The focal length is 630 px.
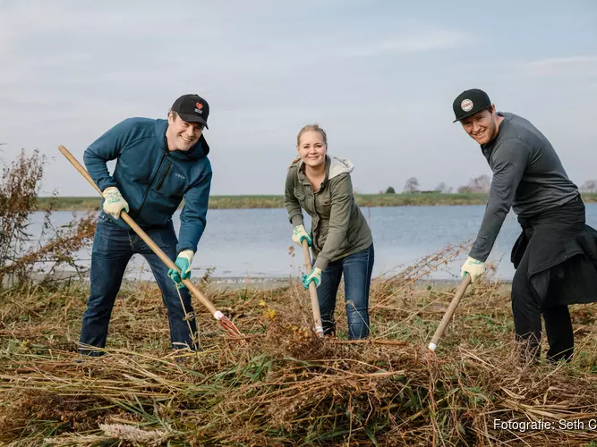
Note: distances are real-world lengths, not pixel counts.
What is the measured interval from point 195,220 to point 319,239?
0.79 meters

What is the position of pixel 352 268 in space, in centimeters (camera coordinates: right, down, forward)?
(33, 27, 386)

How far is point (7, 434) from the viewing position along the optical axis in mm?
2845

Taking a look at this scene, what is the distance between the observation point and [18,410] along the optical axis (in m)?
2.82

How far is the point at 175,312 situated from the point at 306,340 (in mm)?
1428

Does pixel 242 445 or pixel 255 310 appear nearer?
pixel 242 445

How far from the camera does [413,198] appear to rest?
1238 inches

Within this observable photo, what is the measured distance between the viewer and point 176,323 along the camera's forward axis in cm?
390

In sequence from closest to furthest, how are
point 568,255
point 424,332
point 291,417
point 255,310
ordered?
point 291,417, point 568,255, point 424,332, point 255,310

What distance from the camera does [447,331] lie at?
4.98 meters

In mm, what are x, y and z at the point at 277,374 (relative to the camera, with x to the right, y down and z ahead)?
(-86, 634, 2668)

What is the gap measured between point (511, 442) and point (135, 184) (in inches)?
101

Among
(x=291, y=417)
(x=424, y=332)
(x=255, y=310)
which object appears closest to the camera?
(x=291, y=417)

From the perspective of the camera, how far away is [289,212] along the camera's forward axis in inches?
170

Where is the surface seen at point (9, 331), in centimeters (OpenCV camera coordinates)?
(-234, 87, 515)

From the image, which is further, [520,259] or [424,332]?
[424,332]

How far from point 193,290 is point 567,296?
221cm

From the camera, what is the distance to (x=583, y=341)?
492 cm

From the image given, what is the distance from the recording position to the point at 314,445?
8.36ft

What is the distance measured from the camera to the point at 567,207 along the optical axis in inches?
147

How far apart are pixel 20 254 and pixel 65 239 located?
552mm

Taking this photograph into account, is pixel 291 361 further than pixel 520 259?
No

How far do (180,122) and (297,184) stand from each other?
2.76 ft
